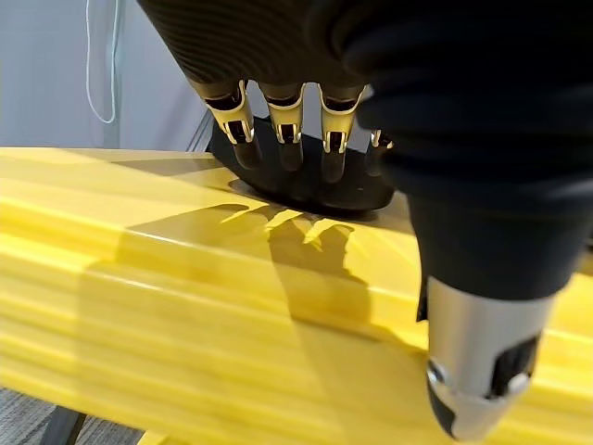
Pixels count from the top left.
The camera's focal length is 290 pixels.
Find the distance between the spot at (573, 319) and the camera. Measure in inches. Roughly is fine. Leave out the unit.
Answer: 3
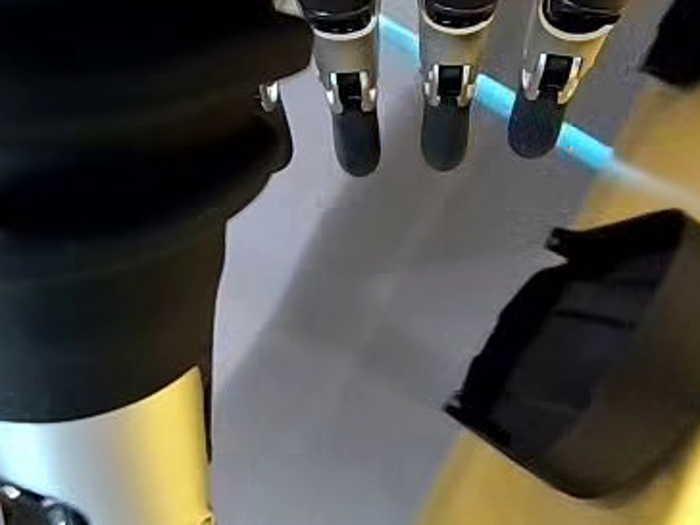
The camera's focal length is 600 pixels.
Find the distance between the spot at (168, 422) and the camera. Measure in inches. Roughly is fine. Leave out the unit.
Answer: 3
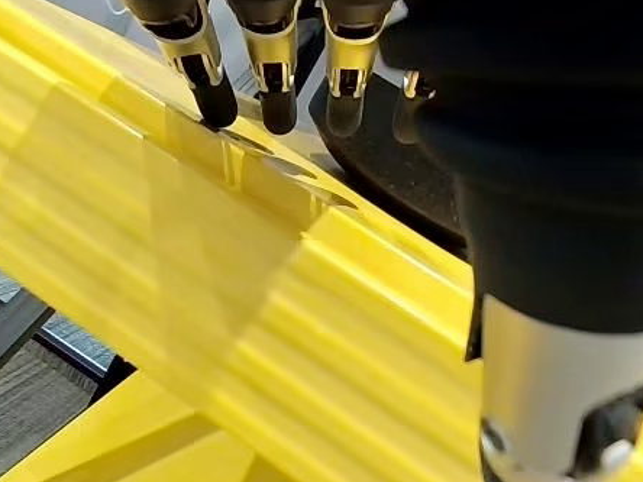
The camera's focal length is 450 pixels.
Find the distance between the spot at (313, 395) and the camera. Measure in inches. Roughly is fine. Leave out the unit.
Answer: 4
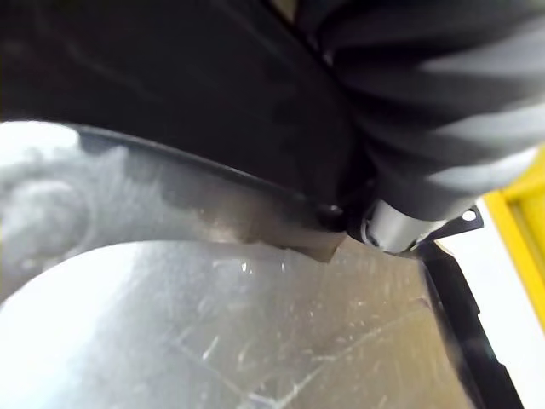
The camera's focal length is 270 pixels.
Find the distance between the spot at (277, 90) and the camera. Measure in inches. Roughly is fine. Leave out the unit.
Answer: 4
